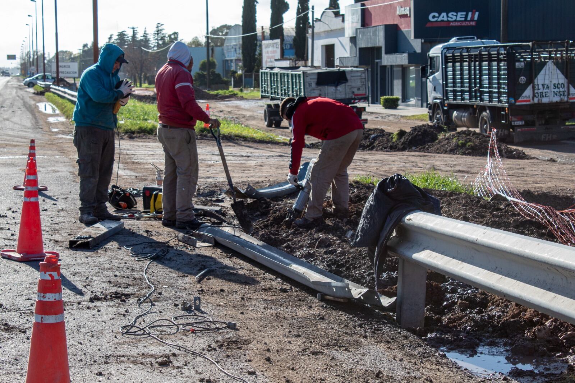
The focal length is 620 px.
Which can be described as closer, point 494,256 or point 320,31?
point 494,256

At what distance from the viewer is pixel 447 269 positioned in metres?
3.91

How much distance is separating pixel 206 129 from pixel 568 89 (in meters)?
11.9

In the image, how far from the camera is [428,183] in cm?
952

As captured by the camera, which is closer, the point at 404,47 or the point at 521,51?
the point at 521,51

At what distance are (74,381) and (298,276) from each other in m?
2.25

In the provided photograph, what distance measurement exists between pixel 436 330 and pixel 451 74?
19.2 metres

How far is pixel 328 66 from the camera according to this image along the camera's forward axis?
5394cm

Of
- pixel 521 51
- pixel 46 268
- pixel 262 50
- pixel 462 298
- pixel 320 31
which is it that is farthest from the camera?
pixel 262 50

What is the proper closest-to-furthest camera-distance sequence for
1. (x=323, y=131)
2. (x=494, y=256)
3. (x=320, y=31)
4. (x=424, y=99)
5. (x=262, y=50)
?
(x=494, y=256) < (x=323, y=131) < (x=424, y=99) < (x=320, y=31) < (x=262, y=50)

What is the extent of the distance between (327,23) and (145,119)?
29.7 m

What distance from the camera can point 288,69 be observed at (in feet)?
95.3

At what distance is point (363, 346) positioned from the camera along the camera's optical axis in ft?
13.2

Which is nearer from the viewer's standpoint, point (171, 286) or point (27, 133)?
point (171, 286)

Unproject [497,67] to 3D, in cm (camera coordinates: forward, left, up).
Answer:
(1917, -654, 388)

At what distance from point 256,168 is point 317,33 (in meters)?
43.1

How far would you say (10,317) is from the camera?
432cm

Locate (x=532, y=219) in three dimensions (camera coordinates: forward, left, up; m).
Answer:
(6.70, -2.66, -0.30)

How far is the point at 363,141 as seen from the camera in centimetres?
1998

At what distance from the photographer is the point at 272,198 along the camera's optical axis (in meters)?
8.94

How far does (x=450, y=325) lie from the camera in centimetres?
452

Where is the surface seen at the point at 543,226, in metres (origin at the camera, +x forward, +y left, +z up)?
(6.47, -2.69, -0.36)

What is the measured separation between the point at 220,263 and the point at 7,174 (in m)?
7.03
